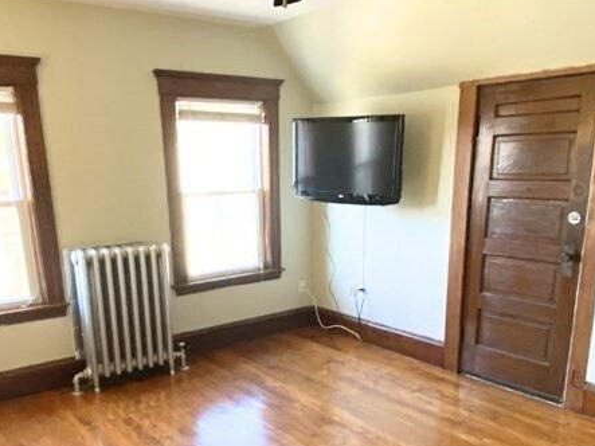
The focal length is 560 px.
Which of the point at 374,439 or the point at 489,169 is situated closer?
the point at 374,439

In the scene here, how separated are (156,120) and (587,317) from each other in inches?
120

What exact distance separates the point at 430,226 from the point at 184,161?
1869mm

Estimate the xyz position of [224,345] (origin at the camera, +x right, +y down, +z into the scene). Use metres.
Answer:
(-0.60, 1.03, 4.44)

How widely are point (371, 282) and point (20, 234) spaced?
263cm

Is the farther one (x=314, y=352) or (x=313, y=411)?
(x=314, y=352)

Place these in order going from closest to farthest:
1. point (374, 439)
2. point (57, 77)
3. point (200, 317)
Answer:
point (374, 439) < point (57, 77) < point (200, 317)

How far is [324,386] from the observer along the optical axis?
145 inches

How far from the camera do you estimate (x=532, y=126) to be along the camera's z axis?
140 inches

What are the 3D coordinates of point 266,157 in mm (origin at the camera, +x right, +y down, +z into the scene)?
(-262, -481, 4678)

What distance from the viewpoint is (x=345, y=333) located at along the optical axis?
481cm

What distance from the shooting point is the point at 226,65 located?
14.3 ft

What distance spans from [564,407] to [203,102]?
3.22m

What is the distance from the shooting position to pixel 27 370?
11.4 ft

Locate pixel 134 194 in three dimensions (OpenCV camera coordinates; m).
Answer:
(-1.14, -0.17, 3.92)

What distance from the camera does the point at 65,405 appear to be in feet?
11.0

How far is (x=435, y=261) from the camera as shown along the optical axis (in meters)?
4.12

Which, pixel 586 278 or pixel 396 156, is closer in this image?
pixel 586 278

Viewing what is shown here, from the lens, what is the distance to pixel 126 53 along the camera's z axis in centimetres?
386

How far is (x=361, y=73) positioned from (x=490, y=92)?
0.98 m

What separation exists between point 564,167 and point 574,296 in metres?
0.76

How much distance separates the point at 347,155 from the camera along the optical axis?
425cm

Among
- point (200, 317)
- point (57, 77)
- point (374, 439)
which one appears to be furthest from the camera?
point (200, 317)
